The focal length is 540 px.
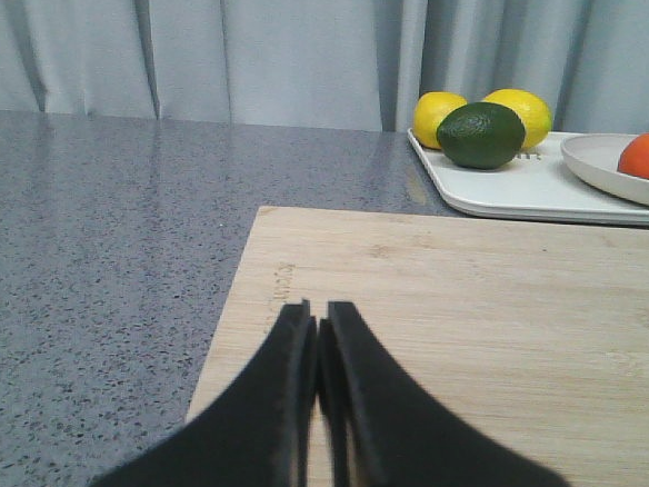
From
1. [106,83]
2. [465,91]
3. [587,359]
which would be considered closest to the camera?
[587,359]

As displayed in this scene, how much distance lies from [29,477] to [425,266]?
0.21 metres

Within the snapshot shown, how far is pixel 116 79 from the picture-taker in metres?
0.65

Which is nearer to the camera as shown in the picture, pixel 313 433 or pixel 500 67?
pixel 313 433

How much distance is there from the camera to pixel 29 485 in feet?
0.62

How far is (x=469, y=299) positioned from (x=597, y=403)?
7.9 centimetres

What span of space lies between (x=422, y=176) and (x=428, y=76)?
233 mm

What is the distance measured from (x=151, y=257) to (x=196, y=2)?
15.30 inches

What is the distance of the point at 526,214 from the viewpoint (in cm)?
42.5

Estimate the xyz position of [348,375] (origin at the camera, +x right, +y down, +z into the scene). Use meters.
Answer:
(0.004, 0.021, 0.089)

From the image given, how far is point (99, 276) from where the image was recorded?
318mm

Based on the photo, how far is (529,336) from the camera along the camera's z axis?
0.859ft

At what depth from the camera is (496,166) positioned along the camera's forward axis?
53.7cm

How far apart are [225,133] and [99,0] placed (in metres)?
0.20

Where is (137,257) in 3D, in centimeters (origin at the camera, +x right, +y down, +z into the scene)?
(-11.7, 0.9, 34.2)

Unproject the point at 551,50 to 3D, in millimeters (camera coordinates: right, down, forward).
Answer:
(278, -236, 662)

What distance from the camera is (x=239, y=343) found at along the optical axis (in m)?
0.24

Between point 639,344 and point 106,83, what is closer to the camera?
point 639,344

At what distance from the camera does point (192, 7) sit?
609mm

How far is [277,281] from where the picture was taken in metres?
0.29

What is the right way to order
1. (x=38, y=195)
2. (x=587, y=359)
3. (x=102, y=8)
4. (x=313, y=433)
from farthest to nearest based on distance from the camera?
(x=102, y=8) > (x=38, y=195) > (x=587, y=359) > (x=313, y=433)

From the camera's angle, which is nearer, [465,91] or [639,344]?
[639,344]

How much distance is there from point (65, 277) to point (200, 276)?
0.249 ft
